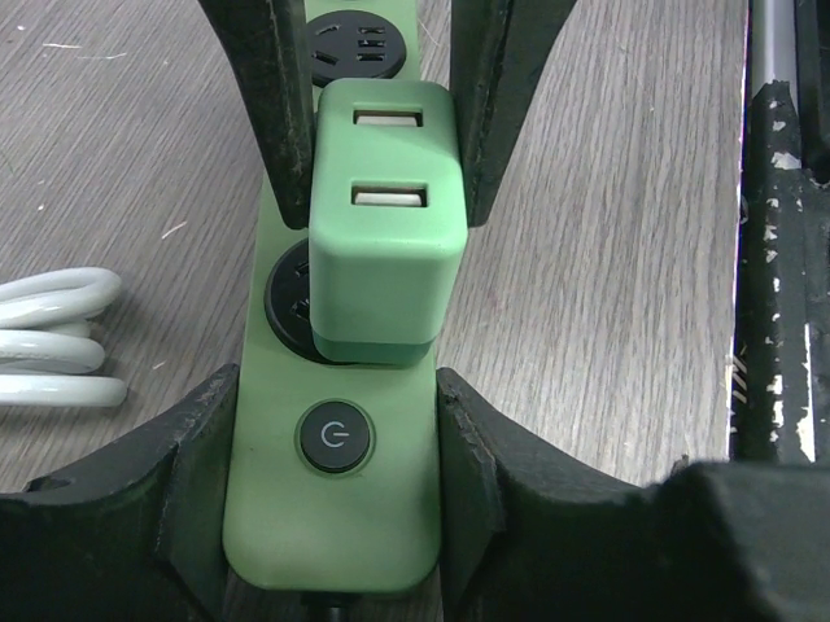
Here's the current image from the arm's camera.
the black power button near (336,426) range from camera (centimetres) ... 12.0
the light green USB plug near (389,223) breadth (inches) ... 1.0
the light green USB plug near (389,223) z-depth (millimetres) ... 90
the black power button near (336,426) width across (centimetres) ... 1.5
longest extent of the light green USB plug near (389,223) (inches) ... 2.2
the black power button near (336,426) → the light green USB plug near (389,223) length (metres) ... 0.050
